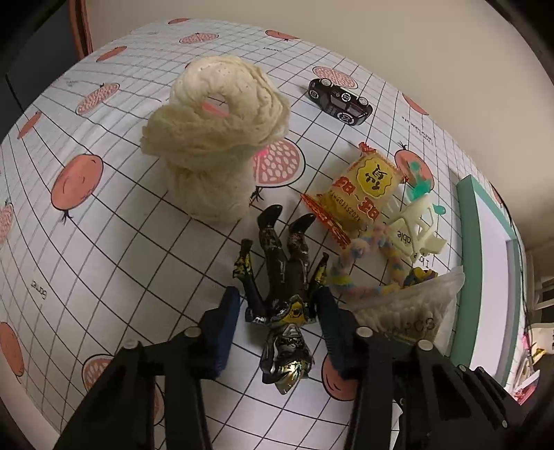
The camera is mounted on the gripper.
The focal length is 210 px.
Which of the spot at (302, 252) and the spot at (280, 195) is at the front, depth-wise?
spot at (302, 252)
Range to the spot at (109, 327)? (Unit: cm) Leave out the unit.
10.2
From the camera's point of view, is the spot at (142, 240) more than 5 cm away? Write 1 for yes and 0 for no.
1
In terms of distance from the camera, does the spot at (322, 244) exceed the spot at (240, 114)? Write 1 for yes and 0 for no.
1
